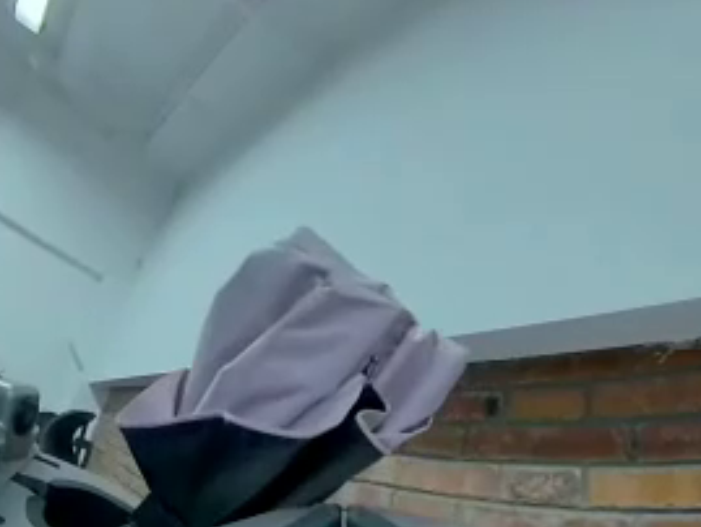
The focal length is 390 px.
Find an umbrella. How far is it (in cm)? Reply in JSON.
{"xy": [300, 345], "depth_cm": 13.3}
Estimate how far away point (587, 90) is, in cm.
56.0
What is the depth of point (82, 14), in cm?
186.2
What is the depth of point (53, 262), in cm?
232.7
